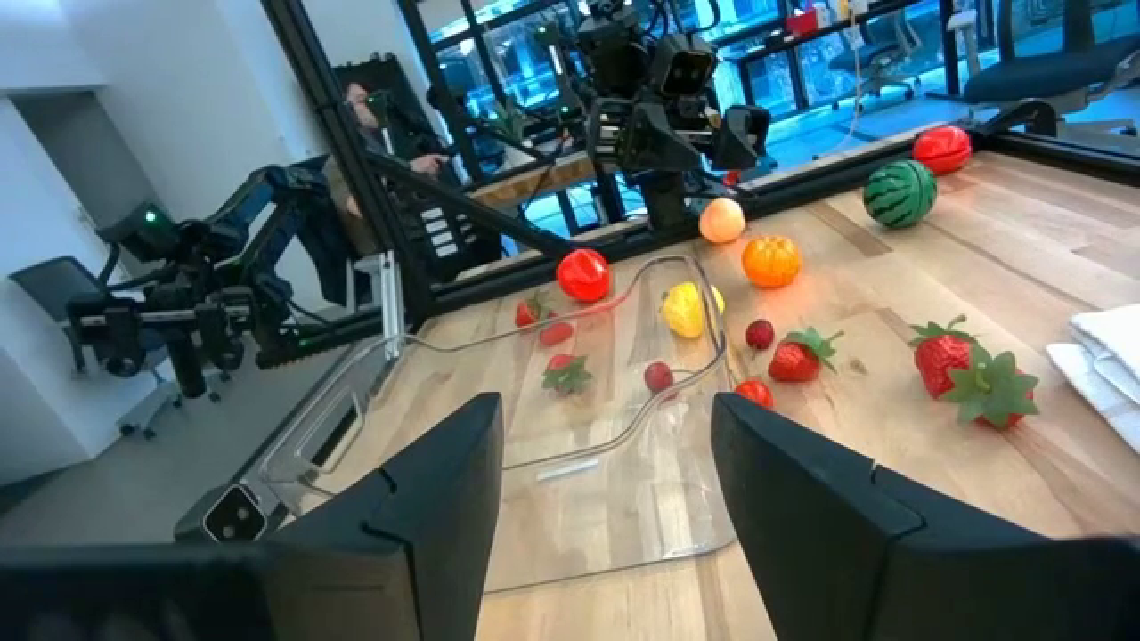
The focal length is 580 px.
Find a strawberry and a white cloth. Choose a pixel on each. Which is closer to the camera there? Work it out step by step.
Strawberry: pixel (806, 349), depth ≈ 38.8 cm
White cloth: pixel (1098, 362), depth ≈ 29.2 cm
Depths: 29.2 < 38.8
Answer: white cloth
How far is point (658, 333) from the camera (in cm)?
53.0
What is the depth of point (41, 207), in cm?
314.2
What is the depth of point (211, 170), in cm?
350.3
